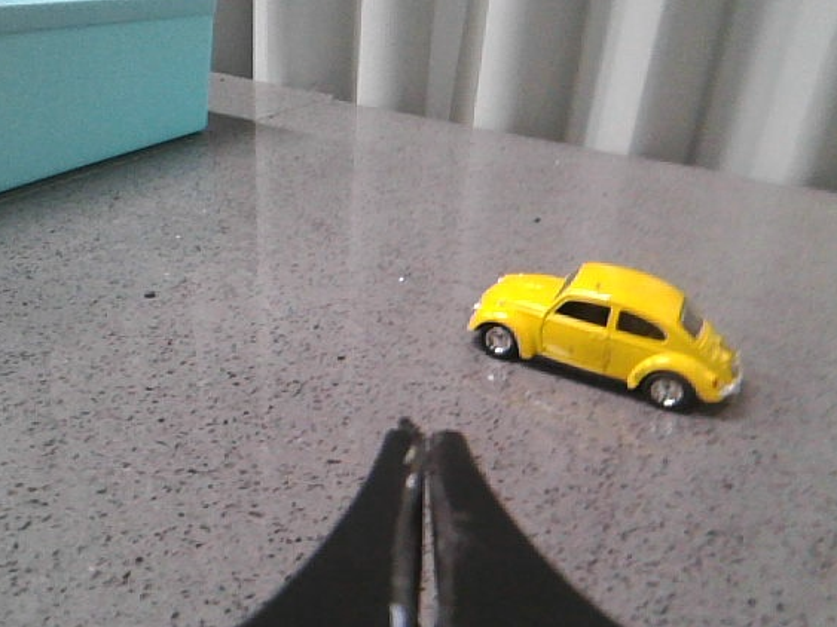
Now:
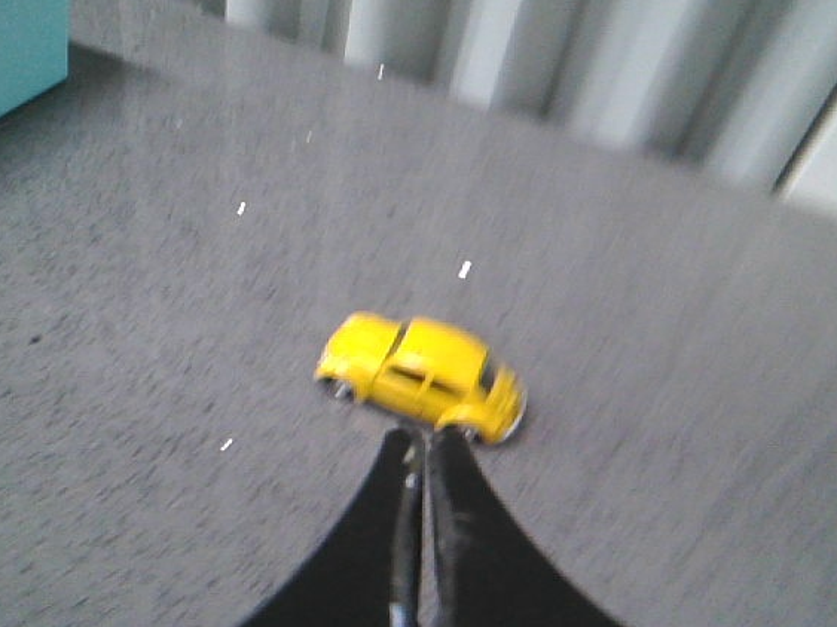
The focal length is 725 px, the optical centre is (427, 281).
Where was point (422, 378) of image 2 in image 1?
[607, 313]
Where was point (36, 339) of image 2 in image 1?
[151, 295]
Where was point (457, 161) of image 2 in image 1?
[602, 189]
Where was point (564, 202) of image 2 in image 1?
[734, 221]
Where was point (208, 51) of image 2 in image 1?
[339, 119]
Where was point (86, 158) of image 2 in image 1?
[219, 177]
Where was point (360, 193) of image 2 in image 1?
[500, 207]
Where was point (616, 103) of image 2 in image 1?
[774, 141]
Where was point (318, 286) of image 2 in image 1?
[461, 270]
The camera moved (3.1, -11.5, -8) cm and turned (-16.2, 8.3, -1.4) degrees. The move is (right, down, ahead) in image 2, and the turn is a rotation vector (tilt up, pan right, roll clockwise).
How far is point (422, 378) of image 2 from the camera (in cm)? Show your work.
Same point in image 1: (607, 313)
Lens distortion: small
Without the rotation = (607, 313) rotated by (16.2, -8.3, 1.4) degrees = (503, 109)
Disparity in y = 109 - 378 = -269 px
Pixels from centre = 109 - 281 = -172 px
Depth = (focal length * move down - pixels from centre * move ahead) / disparity = (725 * (-11.5) - (-172) * (-8)) / (-269) = (-8337.5 - 1376) / (-269) = -9713.5 / (-269) = 36.1 cm
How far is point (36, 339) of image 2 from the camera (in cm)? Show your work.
Same point in image 1: (151, 295)
Lens distortion: small
Without the rotation = (151, 295) rotated by (16.2, -8.3, 1.4) degrees = (11, 69)
Disparity in y = 69 - 339 = -270 px
Pixels from centre = 69 - 281 = -212 px
Depth = (focal length * move down - pixels from centre * move ahead) / disparity = (725 * (-11.5) - (-212) * (-8)) / (-270) = (-8337.5 - 1696) / (-270) = -10033.5 / (-270) = 37.2 cm
